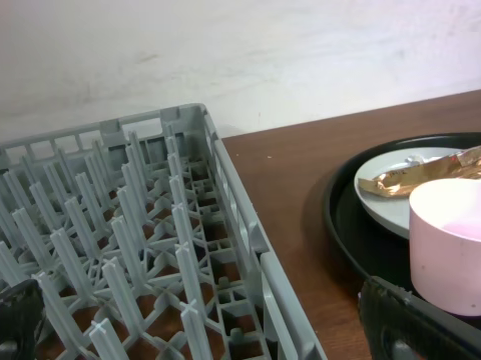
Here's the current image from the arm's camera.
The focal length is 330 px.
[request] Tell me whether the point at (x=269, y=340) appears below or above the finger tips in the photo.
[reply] In the photo, the point at (x=269, y=340) is below the finger tips.
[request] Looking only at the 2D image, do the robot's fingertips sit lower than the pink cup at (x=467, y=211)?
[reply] Yes.
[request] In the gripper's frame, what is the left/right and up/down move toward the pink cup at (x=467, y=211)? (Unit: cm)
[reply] It's 20.6 centimeters right and 6.0 centimeters down.
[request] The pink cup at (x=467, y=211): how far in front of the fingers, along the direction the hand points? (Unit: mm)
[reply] Estimated 145 millimeters.
